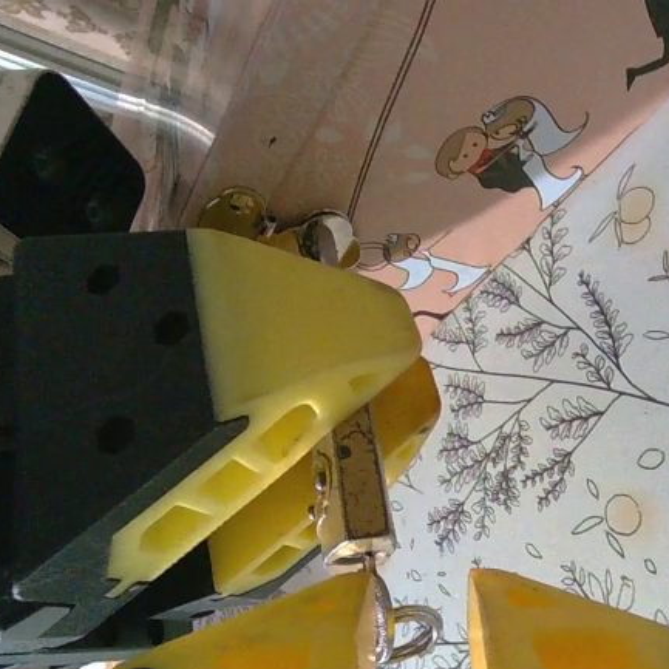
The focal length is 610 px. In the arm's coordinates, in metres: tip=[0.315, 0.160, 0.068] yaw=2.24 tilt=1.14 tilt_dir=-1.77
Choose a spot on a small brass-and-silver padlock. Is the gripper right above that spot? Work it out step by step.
Small brass-and-silver padlock: at (356, 487)
Where the gripper would land: (641, 590)
Offset right in the picture ≈ -0.009 m
Offset up in the picture ≈ 0.017 m
Picture right, in the arm's axes = (cos(yaw), sin(yaw)) = (cos(2.24), sin(2.24)) = (-0.620, 0.784)
Picture up, in the arm's axes = (-sin(yaw), cos(yaw)) = (-0.784, -0.620)
Move = offset right × picture right + offset up × picture up = -0.009 × (-0.620, 0.784) + 0.017 × (-0.784, -0.620) = (-0.008, -0.018) m
Target = tip + move = (0.315, 0.160) + (-0.008, -0.018) = (0.307, 0.142) m
Length of the move = √((-0.008)² + (-0.018)²) = 0.01970 m
Lined up (within 0.02 m)? 0.01970 < 0.02, so yes
